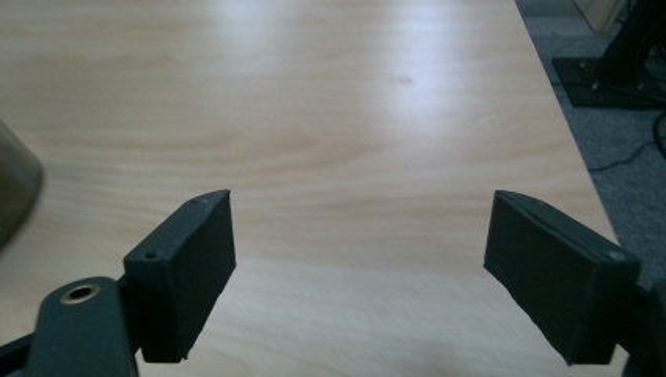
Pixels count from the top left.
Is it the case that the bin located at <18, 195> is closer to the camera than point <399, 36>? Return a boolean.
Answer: True
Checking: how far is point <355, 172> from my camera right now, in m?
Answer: 0.194 m.
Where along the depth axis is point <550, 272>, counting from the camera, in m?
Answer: 0.072 m.
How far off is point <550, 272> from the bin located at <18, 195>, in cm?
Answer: 25.5 cm.
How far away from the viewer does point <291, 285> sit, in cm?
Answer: 15.5 cm.
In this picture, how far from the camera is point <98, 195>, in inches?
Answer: 7.9 in.
